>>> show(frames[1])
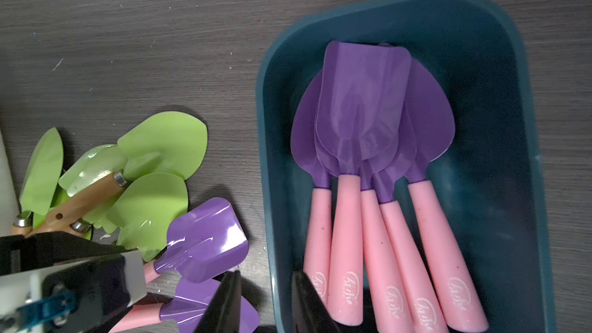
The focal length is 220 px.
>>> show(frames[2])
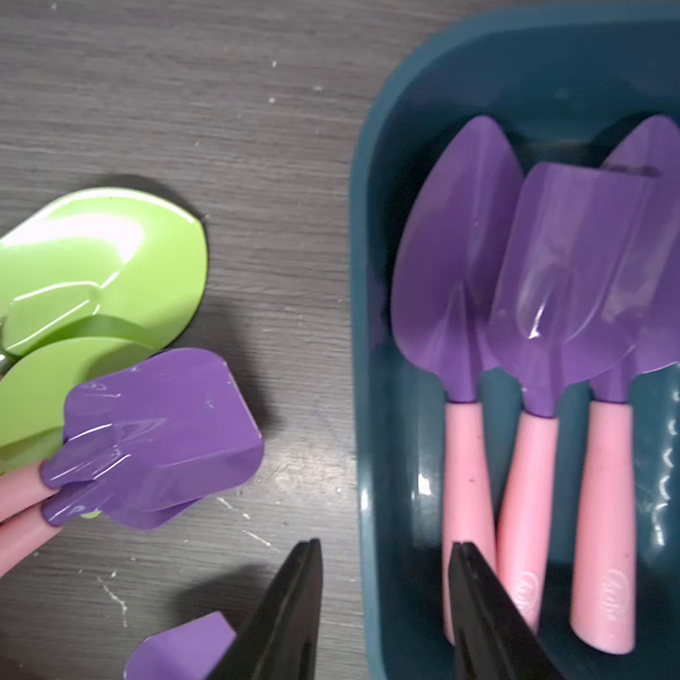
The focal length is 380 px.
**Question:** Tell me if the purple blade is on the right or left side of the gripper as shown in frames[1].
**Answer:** left

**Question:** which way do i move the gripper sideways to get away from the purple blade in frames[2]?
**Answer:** left

